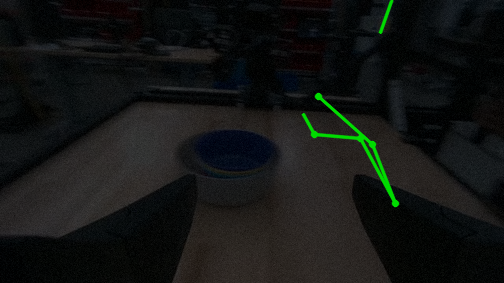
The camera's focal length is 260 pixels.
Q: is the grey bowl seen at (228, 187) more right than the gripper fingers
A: No
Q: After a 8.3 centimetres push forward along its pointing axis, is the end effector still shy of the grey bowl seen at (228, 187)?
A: Yes
